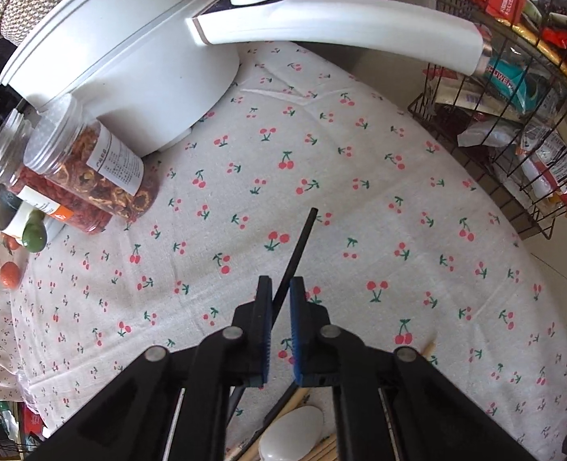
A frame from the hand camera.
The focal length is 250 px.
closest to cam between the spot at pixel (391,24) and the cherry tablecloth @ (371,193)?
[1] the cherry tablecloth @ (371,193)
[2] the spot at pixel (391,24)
[2]
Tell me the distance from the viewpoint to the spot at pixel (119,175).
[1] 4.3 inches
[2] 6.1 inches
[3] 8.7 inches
[2]
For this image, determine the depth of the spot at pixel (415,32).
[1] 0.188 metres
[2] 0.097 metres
[2]
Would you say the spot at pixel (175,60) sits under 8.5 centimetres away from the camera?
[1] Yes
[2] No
[2]
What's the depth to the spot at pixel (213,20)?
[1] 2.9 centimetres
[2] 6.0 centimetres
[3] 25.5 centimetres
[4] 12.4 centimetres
[4]
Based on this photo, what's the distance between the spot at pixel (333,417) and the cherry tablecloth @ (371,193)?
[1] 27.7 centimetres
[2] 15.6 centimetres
[2]
